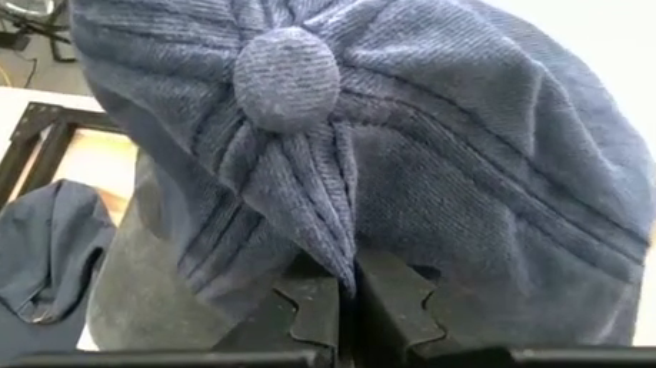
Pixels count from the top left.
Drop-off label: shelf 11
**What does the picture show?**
A close-up from a gripper's camera shows a blue-grey cap held in black jaws, with a darker cap and a dark frame to the left.

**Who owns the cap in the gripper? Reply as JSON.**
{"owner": null, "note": "can't tell from the photo"}

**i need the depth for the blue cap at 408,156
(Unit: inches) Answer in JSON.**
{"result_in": 3.9}

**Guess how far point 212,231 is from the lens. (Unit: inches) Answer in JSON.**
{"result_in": 4.1}

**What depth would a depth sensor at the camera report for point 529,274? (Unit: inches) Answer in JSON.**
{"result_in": 4.0}

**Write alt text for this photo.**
A black gripper pinches the fabric of a blue-grey cap near its top button.

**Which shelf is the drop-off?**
Shelf 11

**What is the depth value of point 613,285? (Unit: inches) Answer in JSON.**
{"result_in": 4.0}

